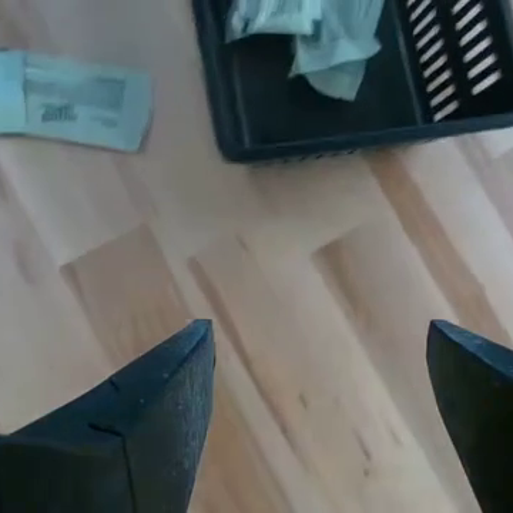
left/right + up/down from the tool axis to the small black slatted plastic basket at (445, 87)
Right 5.7 cm; up 5.4 cm
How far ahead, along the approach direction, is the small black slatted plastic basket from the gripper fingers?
About 11.3 cm
